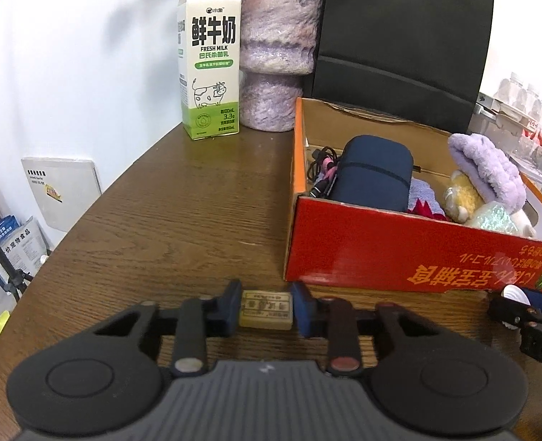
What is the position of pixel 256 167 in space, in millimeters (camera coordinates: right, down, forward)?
(-16, -60, 300)

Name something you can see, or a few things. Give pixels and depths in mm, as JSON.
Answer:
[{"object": "milk carton", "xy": [209, 62], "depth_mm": 292}, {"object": "red cardboard box", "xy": [395, 259], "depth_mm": 153}, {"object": "small tan block", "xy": [266, 310], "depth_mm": 150}, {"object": "purple vase", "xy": [276, 55], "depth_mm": 306}]

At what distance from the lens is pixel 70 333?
0.418 ft

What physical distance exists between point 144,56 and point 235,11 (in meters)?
0.281

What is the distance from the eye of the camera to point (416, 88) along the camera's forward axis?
0.311m

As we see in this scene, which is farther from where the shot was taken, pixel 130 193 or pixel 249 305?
pixel 130 193

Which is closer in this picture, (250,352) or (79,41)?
(250,352)

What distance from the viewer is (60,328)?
0.127 meters

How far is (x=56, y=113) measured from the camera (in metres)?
0.520

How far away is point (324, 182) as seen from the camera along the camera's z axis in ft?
0.869

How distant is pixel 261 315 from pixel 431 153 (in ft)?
1.087

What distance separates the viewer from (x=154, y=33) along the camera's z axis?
0.398 metres

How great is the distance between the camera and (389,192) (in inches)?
7.92

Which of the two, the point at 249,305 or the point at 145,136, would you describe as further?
the point at 145,136

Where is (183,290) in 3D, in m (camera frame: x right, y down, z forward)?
(-0.059, 0.047, 0.168)

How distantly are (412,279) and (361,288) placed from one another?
3.8cm

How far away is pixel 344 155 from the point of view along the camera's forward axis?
9.69 inches

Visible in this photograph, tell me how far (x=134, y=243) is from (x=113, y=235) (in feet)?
0.086
